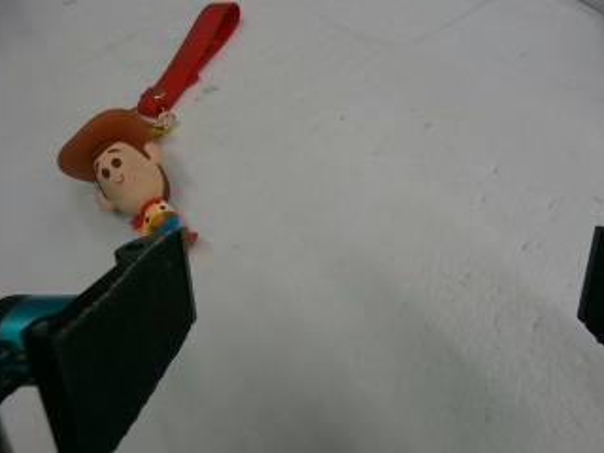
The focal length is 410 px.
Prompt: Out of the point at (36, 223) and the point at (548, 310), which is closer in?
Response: The point at (548, 310) sits closer.

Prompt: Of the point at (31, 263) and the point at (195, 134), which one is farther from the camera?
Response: That's the point at (195, 134).

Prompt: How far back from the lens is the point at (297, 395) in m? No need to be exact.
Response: Maybe 0.13m.

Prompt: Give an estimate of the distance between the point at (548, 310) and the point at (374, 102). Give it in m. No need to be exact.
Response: Around 0.13m.

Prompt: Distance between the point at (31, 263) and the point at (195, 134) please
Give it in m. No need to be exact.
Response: They're about 0.09m apart.

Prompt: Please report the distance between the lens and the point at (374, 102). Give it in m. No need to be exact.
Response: It's about 0.22m away.

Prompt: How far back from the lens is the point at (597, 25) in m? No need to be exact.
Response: 0.24m, roughly.

